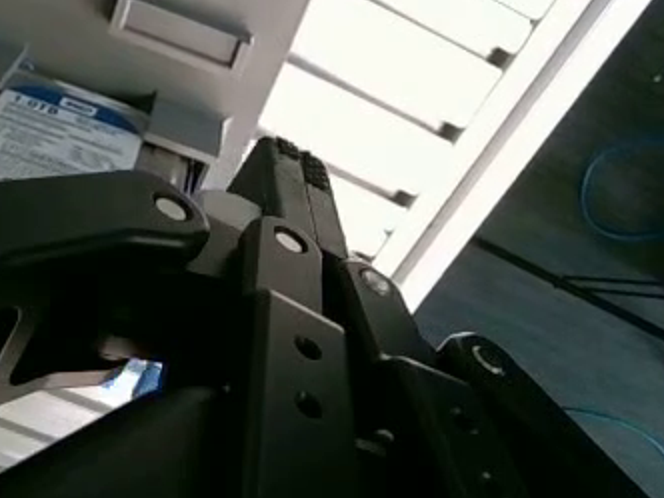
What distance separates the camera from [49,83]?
0.32 m

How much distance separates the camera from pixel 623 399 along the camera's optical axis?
5.252 feet

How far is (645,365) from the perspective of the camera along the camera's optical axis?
155.7 cm

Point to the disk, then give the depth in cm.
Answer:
(37,131), 29.1 cm

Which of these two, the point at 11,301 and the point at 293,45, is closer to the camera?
the point at 11,301

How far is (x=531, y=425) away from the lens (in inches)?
4.41

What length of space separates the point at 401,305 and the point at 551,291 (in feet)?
4.51

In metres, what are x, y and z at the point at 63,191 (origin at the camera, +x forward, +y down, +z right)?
(0.103, -0.008, -0.036)

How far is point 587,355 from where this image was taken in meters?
1.53

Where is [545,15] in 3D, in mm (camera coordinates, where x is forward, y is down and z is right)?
(350, -100, 90)

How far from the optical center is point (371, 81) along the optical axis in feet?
1.18

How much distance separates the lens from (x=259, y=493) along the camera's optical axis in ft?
0.23

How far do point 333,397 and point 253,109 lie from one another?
27.8cm

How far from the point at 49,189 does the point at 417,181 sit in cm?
29.7

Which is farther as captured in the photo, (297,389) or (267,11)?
(267,11)

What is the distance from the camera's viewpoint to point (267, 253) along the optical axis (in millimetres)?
116

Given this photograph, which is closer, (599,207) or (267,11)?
(267,11)

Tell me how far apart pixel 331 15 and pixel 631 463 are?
1579 mm
